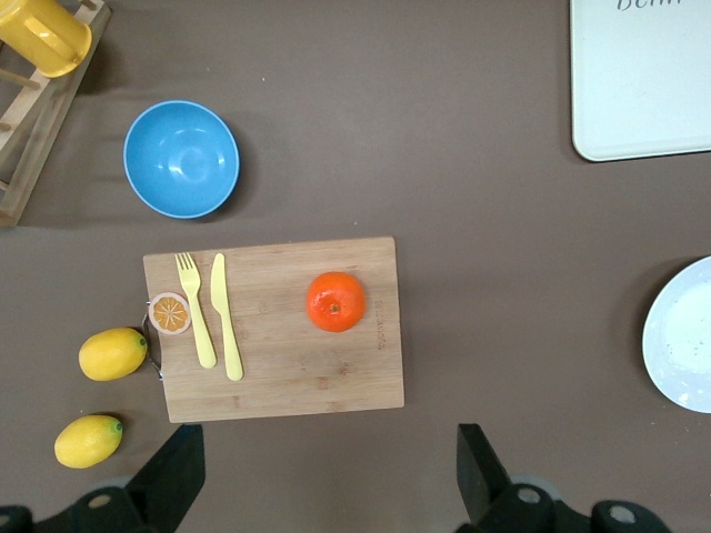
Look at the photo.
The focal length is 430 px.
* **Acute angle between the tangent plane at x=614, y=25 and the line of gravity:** 89 degrees
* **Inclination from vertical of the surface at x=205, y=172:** 84 degrees
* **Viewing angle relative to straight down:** 9 degrees
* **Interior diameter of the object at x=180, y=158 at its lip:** 12.1 cm
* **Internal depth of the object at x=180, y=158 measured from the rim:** 4.2 cm
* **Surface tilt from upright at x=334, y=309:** 85 degrees
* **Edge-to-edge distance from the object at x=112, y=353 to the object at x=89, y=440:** 6.4 cm
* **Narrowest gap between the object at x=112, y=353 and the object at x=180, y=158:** 16.0 cm
